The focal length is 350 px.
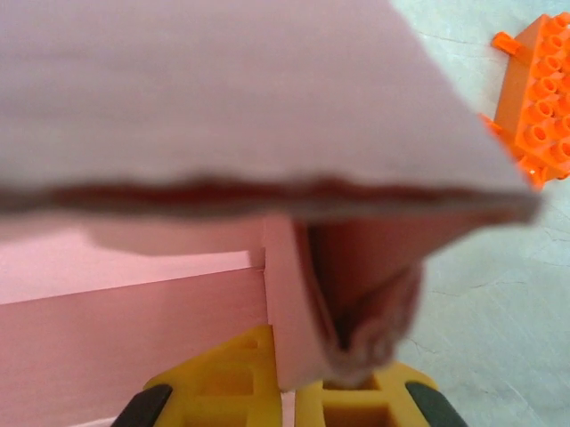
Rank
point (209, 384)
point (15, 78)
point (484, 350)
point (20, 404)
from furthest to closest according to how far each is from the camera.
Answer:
point (484, 350) > point (15, 78) > point (20, 404) > point (209, 384)

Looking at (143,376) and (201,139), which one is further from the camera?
(201,139)

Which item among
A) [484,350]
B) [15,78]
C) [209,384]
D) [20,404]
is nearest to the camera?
[209,384]

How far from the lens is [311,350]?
0.241ft

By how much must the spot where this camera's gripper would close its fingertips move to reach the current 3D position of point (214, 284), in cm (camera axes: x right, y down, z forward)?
(-2.5, -1.0, 3.2)

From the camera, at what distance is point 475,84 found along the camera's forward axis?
19.4 cm

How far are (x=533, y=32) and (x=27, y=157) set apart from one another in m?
0.254

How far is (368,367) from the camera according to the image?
0.068 meters

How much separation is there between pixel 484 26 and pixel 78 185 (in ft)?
0.779

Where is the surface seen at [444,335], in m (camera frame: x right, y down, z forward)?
(0.070, 0.052, 0.148)

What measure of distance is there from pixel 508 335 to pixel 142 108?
18.4 cm

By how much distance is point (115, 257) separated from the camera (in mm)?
117

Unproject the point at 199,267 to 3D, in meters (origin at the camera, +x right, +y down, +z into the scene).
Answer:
(-0.029, 0.018, 0.123)

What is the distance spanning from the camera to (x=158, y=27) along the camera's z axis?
146 mm

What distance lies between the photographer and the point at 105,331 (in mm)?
112

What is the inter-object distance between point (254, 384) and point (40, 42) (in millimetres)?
145

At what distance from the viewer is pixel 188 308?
12.2 centimetres

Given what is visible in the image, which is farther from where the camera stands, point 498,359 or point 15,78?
point 498,359

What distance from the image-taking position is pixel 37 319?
10.9cm

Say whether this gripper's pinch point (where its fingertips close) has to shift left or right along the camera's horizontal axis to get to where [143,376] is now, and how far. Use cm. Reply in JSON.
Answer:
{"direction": "left", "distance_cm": 4.6}

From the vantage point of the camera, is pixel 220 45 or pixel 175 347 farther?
pixel 220 45

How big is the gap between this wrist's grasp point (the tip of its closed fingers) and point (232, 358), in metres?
0.024

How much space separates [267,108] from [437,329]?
0.118 metres

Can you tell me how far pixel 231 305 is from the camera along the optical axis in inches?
4.95

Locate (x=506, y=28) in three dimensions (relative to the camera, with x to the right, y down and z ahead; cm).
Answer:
(13.9, -11.6, 21.4)

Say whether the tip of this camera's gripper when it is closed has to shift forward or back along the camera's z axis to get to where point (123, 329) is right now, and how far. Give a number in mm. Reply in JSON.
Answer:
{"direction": "forward", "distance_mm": 21}
